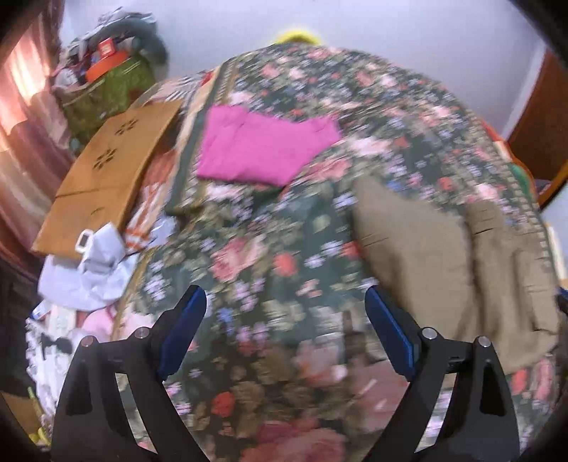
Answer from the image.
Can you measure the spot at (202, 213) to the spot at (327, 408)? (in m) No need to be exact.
Around 0.26m, point to point.
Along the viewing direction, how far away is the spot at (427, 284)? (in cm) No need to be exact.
I'd estimate 13cm.
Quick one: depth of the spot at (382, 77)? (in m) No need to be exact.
0.47m, roughly.
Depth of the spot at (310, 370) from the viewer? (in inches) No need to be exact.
5in, roughly.
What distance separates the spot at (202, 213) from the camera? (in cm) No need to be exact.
About 27cm.
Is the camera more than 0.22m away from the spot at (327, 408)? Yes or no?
no
